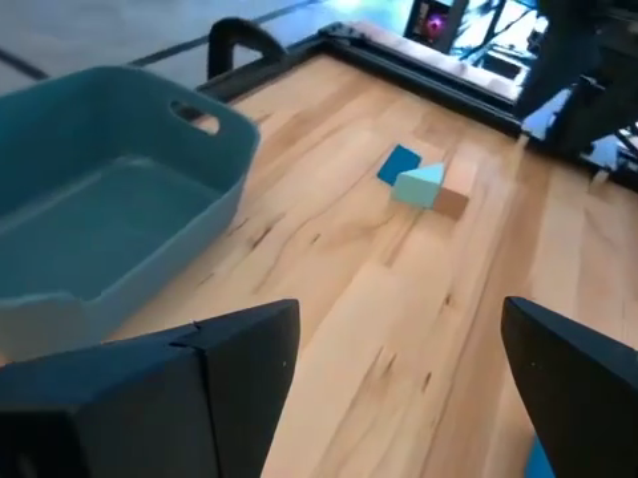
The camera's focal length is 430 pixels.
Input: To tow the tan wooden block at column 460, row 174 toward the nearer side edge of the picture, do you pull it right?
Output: Yes.
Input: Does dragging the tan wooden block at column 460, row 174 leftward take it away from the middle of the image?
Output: No.
